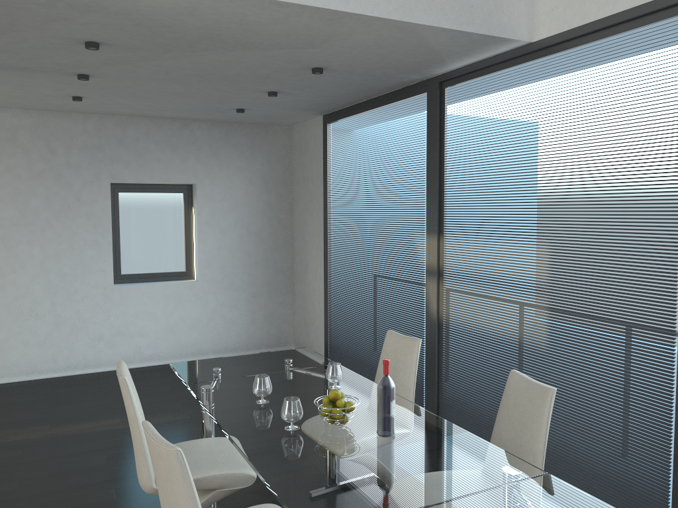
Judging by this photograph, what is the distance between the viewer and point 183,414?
4.90 metres

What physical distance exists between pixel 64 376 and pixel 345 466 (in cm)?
480

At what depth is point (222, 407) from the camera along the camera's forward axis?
9.39 ft

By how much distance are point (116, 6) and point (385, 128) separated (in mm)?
2693

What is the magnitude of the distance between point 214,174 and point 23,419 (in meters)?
3.13

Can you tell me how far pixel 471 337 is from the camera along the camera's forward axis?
163 inches

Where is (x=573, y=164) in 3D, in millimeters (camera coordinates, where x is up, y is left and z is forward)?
(509, -1331, 3331)

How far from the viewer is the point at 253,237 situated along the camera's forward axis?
22.6 feet

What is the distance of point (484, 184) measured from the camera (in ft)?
13.1

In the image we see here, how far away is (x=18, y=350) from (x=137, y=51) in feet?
12.1

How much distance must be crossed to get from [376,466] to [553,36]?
103 inches

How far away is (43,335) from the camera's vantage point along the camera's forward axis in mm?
5973

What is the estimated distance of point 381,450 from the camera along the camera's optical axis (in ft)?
7.68

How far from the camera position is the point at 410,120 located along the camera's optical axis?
4770 millimetres

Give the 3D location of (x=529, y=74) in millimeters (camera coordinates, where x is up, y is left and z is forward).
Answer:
(1094, -1159, 3575)

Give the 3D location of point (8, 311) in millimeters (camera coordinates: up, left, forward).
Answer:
(-574, 3272, 5822)

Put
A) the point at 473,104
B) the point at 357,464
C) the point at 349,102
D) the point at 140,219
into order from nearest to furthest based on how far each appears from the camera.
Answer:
the point at 357,464
the point at 473,104
the point at 349,102
the point at 140,219

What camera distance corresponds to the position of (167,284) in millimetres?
6490

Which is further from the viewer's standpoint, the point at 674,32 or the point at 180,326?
the point at 180,326

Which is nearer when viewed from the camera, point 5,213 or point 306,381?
point 306,381

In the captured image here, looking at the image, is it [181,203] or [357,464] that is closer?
[357,464]

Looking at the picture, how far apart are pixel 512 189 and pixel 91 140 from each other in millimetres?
4382

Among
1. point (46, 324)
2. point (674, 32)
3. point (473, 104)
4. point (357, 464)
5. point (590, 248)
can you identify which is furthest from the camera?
point (46, 324)
